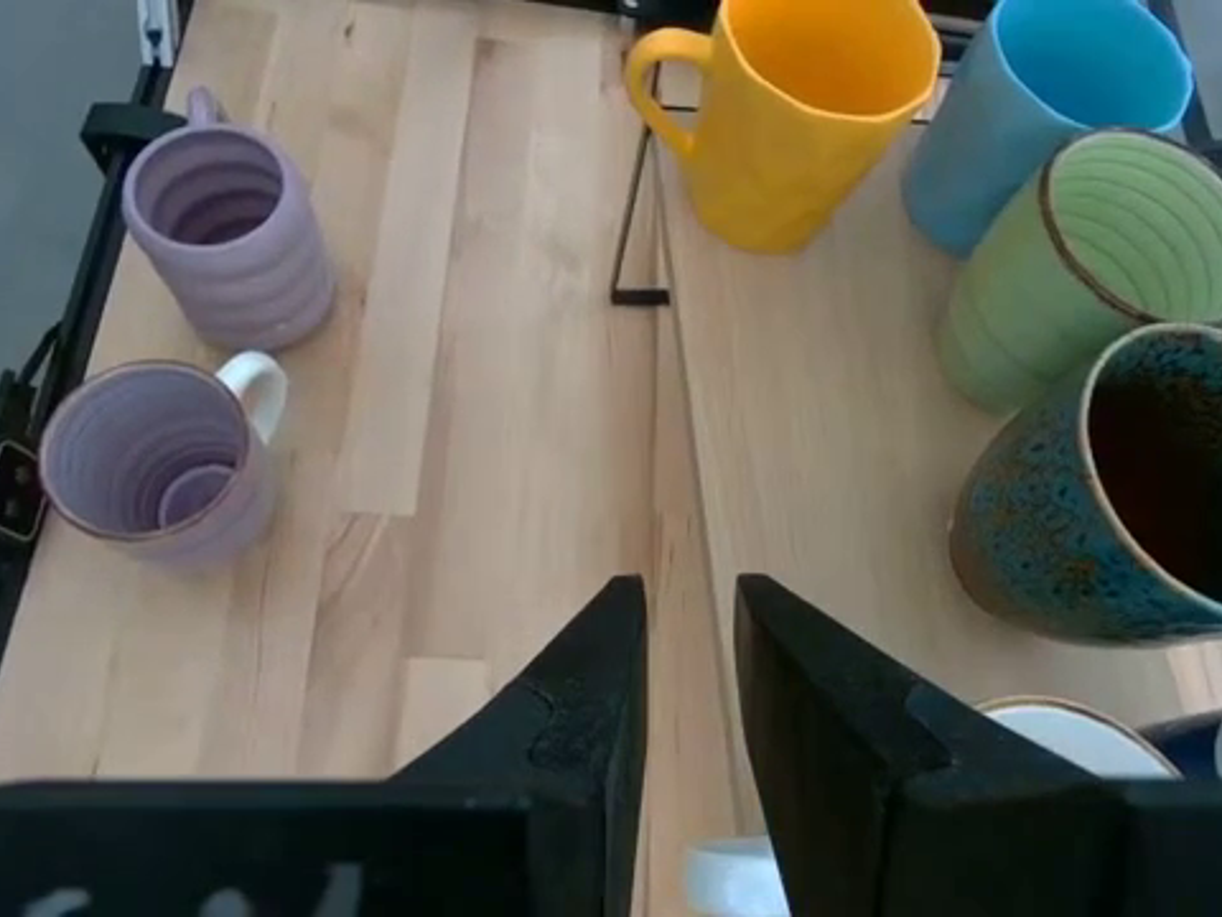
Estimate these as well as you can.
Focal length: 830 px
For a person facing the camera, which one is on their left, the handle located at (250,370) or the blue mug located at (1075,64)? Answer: The blue mug.
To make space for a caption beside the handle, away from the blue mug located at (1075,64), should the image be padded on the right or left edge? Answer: Left.
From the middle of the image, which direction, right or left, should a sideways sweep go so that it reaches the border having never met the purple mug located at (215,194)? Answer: Right.
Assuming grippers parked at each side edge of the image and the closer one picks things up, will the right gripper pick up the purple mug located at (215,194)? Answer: No.
